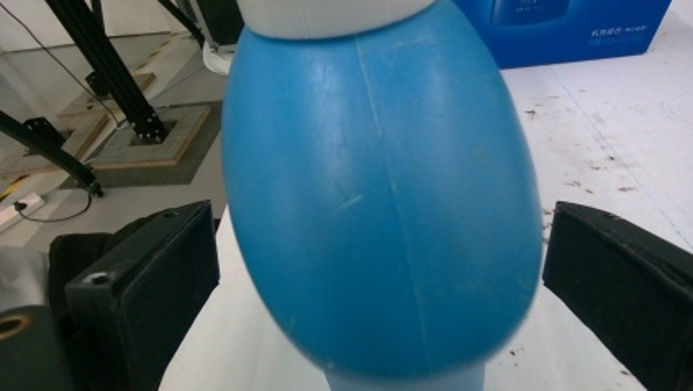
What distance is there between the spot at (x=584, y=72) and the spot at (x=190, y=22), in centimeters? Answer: Roughly 228.4 cm
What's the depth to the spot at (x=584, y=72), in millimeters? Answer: Roughly 339 mm
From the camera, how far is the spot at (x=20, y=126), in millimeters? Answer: Roughly 1154 mm
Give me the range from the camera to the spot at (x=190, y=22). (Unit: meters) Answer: Roughly 2.091 m
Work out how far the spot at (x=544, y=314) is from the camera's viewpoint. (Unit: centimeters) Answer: Roughly 18.7 cm
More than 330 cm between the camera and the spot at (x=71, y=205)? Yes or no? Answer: No
